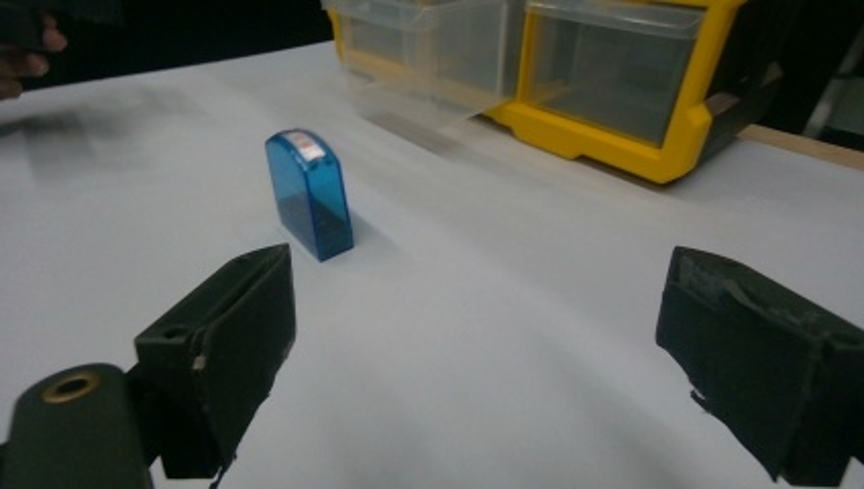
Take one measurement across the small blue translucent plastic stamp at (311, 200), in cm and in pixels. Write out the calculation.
Physical span ≈ 6.9 cm
Endpoints: (297, 128), (323, 260)
Apparent span = sqrt((323 - 297)^2 + (260 - 128)^2) = 135 px
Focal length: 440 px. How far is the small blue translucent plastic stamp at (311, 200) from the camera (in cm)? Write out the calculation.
Depth = focal length * physical span / apparent span = 440 * 6.9 / 135 = 22.5 cm
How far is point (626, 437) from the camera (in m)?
0.156
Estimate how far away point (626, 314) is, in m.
0.203
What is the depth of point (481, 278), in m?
0.224
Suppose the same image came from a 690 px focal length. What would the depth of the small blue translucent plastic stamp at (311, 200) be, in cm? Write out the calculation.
Depth = focal length * physical span / apparent span = 690 * 6.9 / 135 = 35.3 cm
